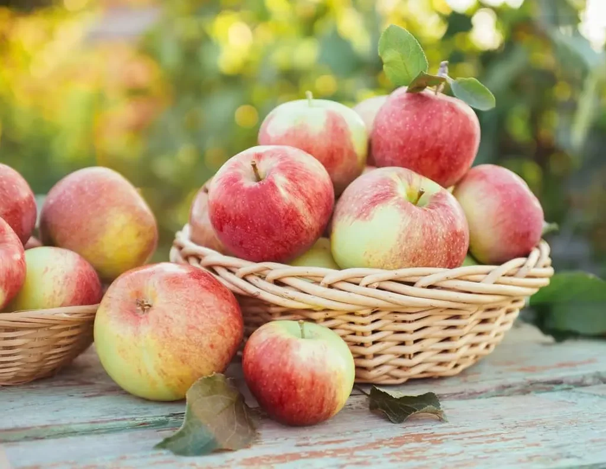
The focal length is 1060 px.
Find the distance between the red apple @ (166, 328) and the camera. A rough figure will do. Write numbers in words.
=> twenty-three inches
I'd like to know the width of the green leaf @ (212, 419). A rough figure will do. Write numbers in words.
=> two inches
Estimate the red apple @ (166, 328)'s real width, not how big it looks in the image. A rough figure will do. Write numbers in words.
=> three inches
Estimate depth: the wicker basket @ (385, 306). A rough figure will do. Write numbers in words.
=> twenty-four inches
